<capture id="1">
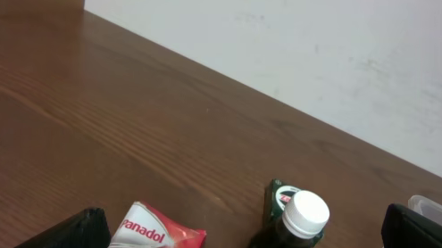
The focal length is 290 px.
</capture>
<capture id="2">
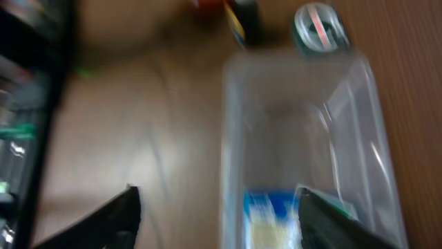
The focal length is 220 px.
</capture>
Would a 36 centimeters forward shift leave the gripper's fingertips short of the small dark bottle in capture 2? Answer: No.
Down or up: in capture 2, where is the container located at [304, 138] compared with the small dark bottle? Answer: Down.
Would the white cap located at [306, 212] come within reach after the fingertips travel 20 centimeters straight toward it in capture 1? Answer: Yes.
